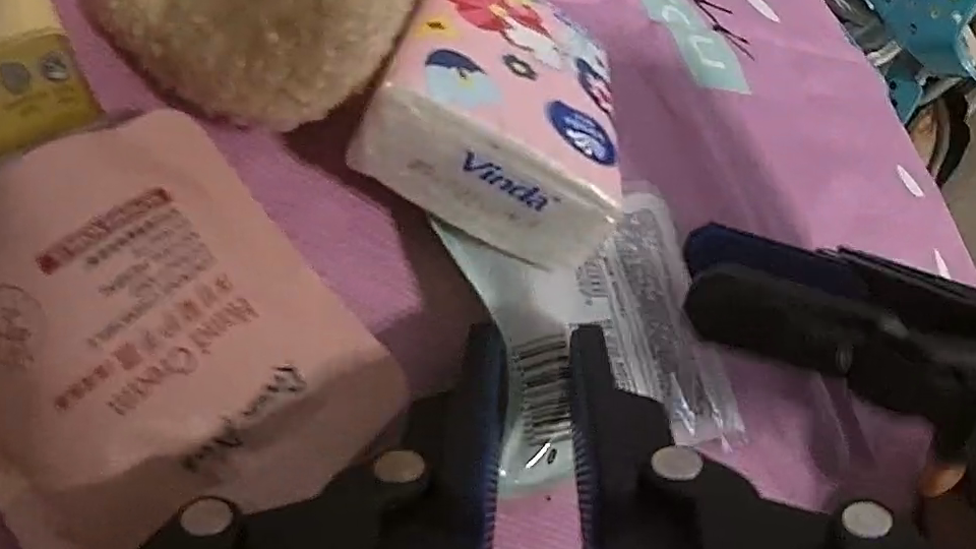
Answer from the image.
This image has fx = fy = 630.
If the large tissue pack located at (x=488, y=126) and the pink hand-cream pouch located at (x=110, y=332) were packed into a tray keeping their left-to-right order from the photo, which end would the large tissue pack located at (x=488, y=126) go in, right or left?
right
Claim one: the pink hand-cream pouch located at (x=110, y=332) sits left of the large tissue pack located at (x=488, y=126). Claim two: the pink hand-cream pouch located at (x=110, y=332) sits right of the large tissue pack located at (x=488, y=126). Which claim is false, the first claim or the second claim?
the second claim
